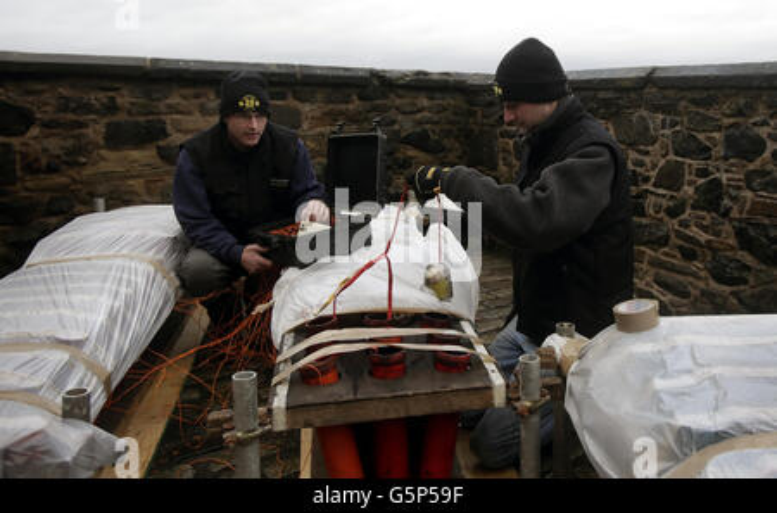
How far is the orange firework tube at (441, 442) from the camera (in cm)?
165.4
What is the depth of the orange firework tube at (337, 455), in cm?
157.5
